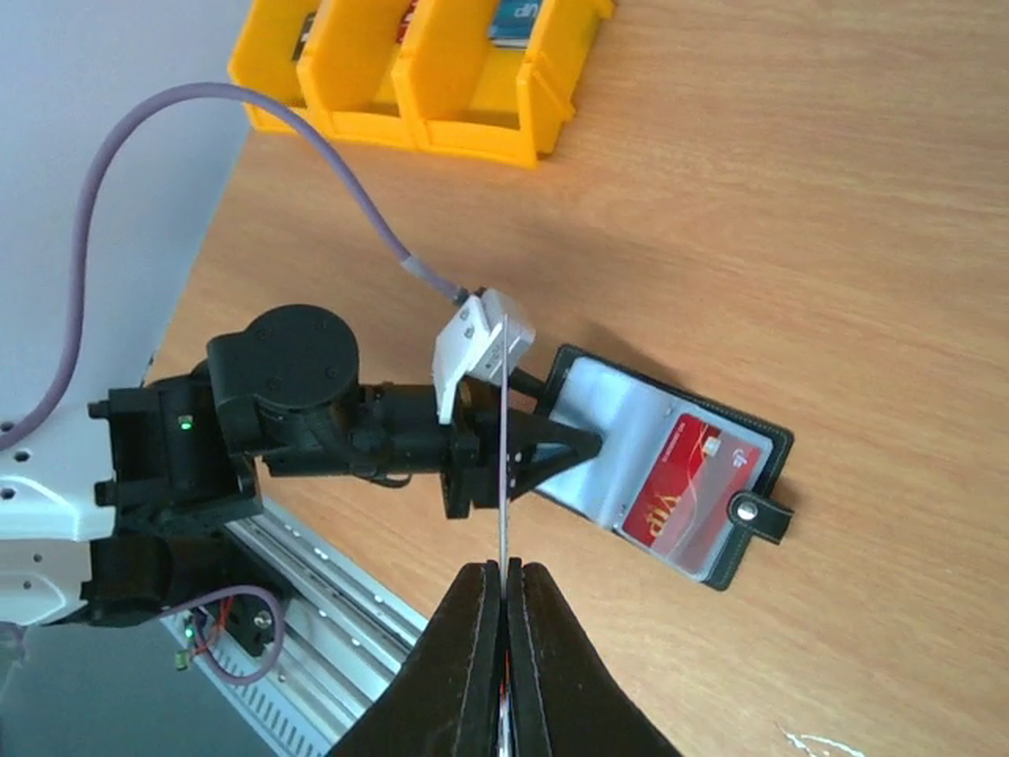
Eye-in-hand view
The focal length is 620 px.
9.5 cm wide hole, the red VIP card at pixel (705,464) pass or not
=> Yes
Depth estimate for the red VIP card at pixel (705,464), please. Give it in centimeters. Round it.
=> In this image, the depth of the red VIP card at pixel (705,464) is roughly 38 cm.
